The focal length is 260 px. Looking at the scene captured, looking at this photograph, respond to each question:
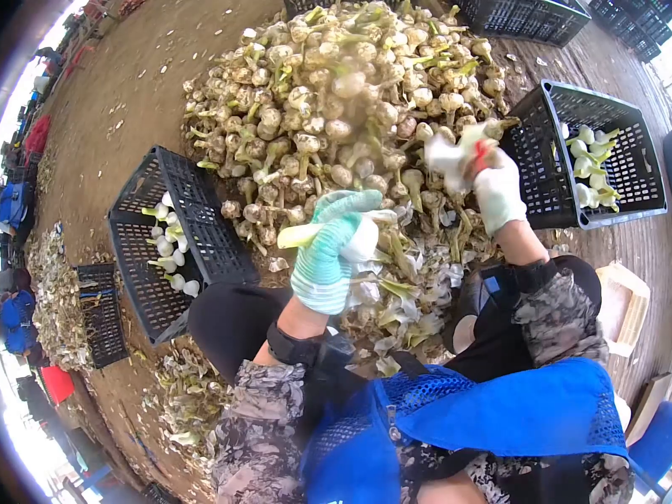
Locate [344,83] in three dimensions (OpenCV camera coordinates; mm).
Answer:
(10, -352, 459)

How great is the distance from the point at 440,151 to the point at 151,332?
72.0 centimetres

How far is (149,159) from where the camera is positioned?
0.504 m

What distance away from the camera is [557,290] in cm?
21.2

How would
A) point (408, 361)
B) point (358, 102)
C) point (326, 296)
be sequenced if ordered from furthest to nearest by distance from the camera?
1. point (358, 102)
2. point (408, 361)
3. point (326, 296)

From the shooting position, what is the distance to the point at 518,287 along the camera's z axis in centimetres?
26.1

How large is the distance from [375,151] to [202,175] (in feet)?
1.679

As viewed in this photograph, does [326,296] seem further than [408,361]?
No

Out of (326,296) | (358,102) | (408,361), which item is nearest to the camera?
(326,296)

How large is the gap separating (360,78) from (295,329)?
49.1 centimetres

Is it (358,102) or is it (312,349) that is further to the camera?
(358,102)

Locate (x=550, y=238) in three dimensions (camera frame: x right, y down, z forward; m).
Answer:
(0.548, -0.039, 0.497)

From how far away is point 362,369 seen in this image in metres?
0.633

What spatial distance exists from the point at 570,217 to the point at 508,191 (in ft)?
0.745

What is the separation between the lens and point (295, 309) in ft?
0.863

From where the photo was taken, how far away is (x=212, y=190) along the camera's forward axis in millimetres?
693

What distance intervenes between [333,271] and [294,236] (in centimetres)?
4.9

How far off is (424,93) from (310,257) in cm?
51.5

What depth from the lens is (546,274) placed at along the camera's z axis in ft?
0.724

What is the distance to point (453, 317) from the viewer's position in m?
0.616

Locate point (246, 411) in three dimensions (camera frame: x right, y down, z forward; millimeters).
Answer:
(-110, 185, 250)

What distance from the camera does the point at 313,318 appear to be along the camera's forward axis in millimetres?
271
